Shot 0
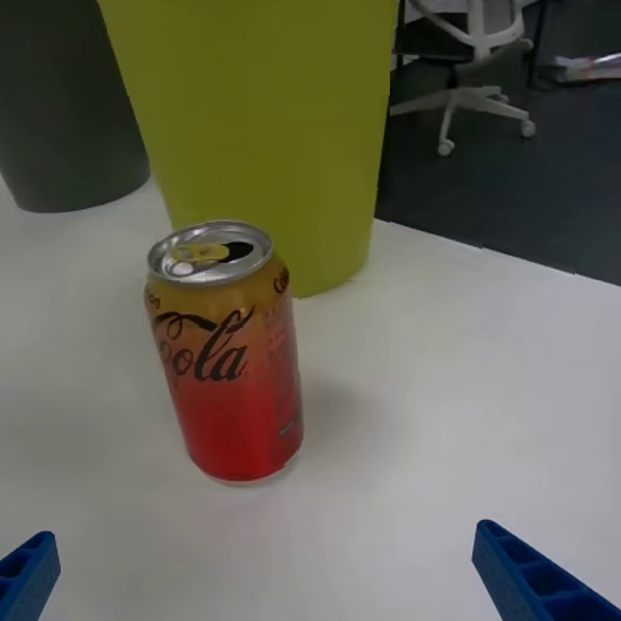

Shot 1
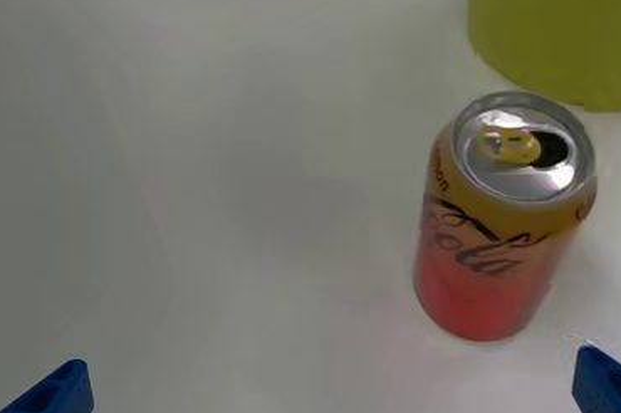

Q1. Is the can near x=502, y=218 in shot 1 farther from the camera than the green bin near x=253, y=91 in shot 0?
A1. no

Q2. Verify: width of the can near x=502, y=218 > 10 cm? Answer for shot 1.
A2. no

